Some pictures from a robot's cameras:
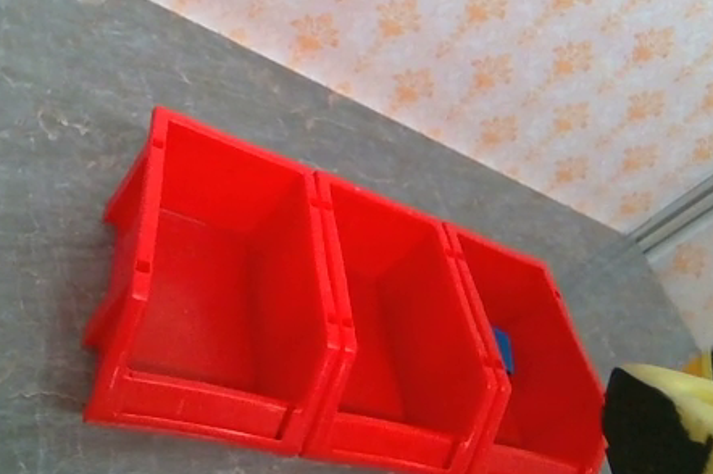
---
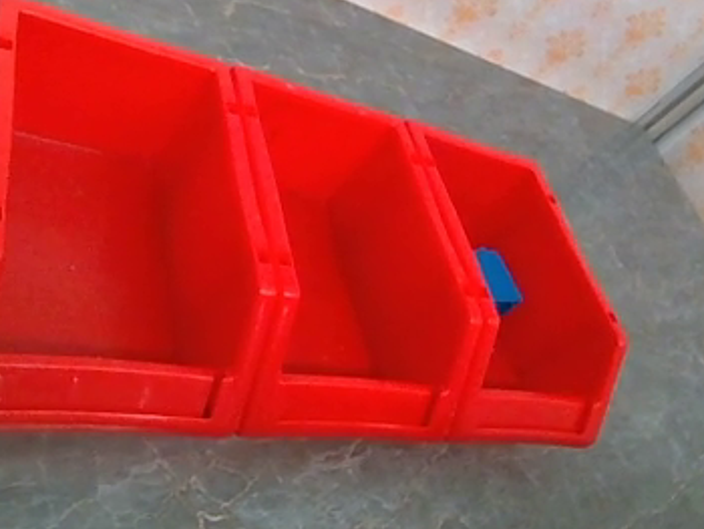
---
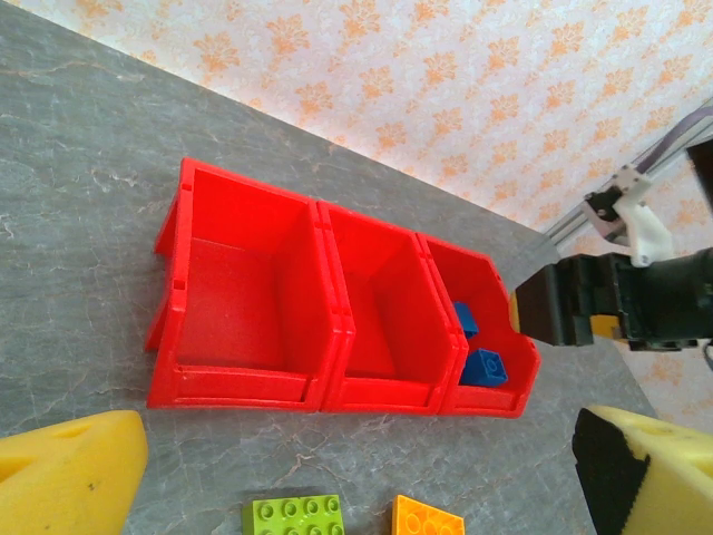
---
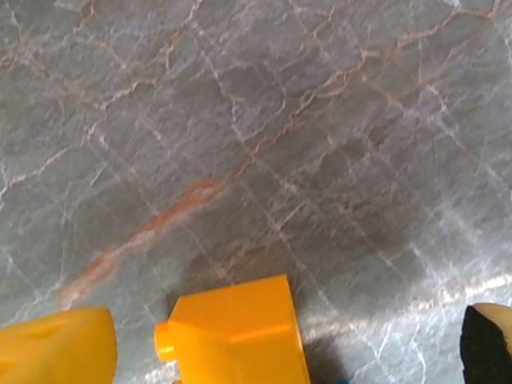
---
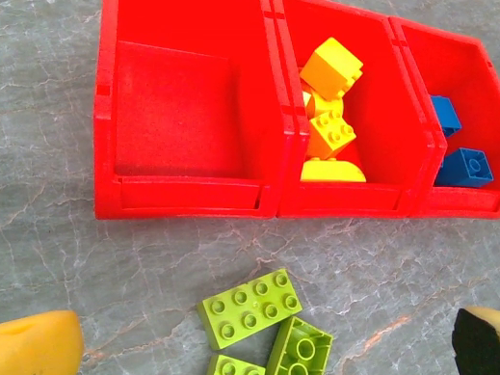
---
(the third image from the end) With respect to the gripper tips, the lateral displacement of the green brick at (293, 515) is 1.5 inches left.
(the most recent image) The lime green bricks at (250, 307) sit 6.3 inches from the gripper's fingertips.
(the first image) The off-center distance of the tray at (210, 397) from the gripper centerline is 1.5 inches left.
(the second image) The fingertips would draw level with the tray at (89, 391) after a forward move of 6.2 inches.
